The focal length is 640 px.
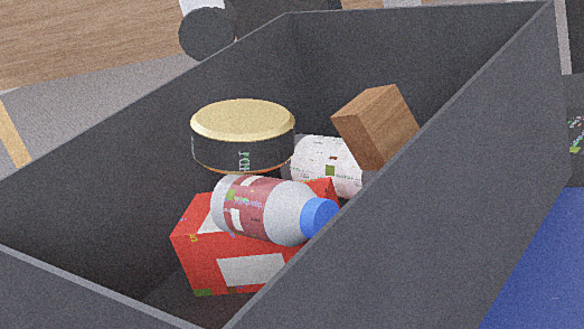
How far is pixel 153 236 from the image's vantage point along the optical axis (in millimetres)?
604

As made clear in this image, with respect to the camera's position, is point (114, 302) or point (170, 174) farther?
point (170, 174)

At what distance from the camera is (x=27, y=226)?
0.514m

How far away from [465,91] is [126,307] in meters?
0.242

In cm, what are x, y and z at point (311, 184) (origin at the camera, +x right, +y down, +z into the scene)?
(1.8, 1.7, 55.9)

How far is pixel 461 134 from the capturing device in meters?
0.408

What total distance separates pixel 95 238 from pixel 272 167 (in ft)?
0.561

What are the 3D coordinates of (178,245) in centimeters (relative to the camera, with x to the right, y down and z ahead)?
(-9.6, 6.9, 55.5)

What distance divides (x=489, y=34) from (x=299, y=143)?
0.219m

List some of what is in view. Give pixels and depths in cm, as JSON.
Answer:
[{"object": "bottle", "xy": [270, 209], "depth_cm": 46.0}, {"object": "can", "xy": [243, 137], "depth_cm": 49.1}, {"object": "block", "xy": [375, 125], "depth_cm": 53.4}]

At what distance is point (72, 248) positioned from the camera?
0.545m

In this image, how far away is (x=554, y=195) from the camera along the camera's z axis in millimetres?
551

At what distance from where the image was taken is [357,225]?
0.332 m

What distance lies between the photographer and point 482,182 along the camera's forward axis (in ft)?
1.441

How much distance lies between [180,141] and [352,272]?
0.321m

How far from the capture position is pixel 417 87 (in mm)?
638

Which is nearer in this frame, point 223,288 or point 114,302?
point 114,302

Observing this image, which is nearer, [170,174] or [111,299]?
[111,299]
